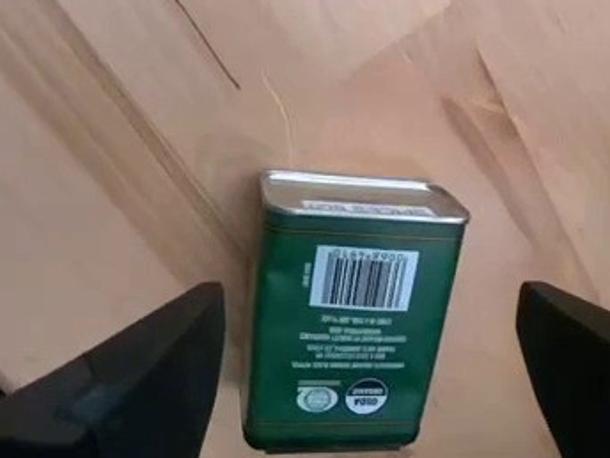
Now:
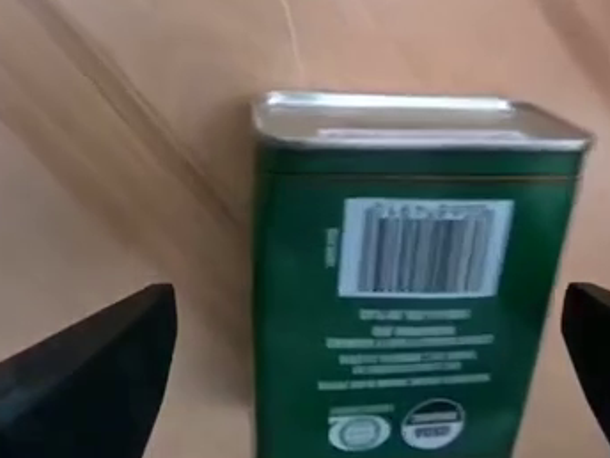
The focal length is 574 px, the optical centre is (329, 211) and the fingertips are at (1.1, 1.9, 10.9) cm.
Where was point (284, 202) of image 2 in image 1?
[279, 246]
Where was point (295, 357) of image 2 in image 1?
[278, 344]
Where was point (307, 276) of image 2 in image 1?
[290, 292]
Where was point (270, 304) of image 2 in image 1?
[265, 309]
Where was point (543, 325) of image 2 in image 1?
[442, 332]
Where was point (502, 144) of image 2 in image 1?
[413, 218]
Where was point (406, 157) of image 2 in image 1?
[356, 222]
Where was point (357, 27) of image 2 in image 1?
[330, 132]
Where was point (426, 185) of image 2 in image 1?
[366, 240]
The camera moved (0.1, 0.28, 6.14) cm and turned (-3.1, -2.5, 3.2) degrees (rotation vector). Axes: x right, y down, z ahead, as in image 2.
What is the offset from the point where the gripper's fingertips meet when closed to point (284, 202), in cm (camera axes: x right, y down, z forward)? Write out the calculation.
Same point in image 1: (279, 246)
Lens distortion: small
With the camera's turn undone = (279, 246) rotated by (3.1, 2.5, -3.2) degrees = (305, 217)
Shift in x = 305 - 284 = 21 px
Pixels from centre = 305 - 329 = -24 px
Depth = (focal length * move right - pixels from centre * move ahead) / shift = (574 * 0.1 - (-24) * 6.14) / 21 = (57.4 - (-147.36)) / 21 = 204.76 / 21 = 9.8 cm
Right of the camera = (x - centre x) * depth / focal length = (284 - 329) * 9.8 / 574 = -0.8 cm
Down from the camera = (y - centre y) * depth / focal length = (202 - 211) * 9.8 / 574 = -0.2 cm
From the fingertips = (right, down, depth) - fingertips = (-0.8, -0.2, 9.8) - (1.1, 1.9, 10.9) = (-1.9, -2.1, -1.1) cm
If I closed now, would that point be between the fingertips? no
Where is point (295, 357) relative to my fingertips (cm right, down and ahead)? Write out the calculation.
Same point in image 1: (278, 344)
Lens distortion: small
With the camera's turn undone = (278, 344) rotated by (3.1, 2.5, -3.2) degrees = (310, 313)
Shift in y = 313 - 357 = -44 px
Pixels from centre = 313 - 211 = 102 px
Depth = (focal length * move down - pixels from centre * move ahead) / shift = (574 * 0.28 - 102 * 6.14) / (-44) = (160.72 - 626.28) / (-44) = -465.56 / (-44) = 10.6 cm
Right of the camera = (x - centre x) * depth / focal length = (295 - 329) * 10.6 / 574 = -0.6 cm
Down from the camera = (y - centre y) * depth / focal length = (357 - 211) * 10.6 / 574 = 2.7 cm
From the fingertips = (right, down, depth) - fingertips = (-0.6, 2.7, 10.6) - (1.1, 1.9, 10.9) = (-1.7, 0.8, -0.3) cm
If I closed now, would that point be between the fingertips? yes
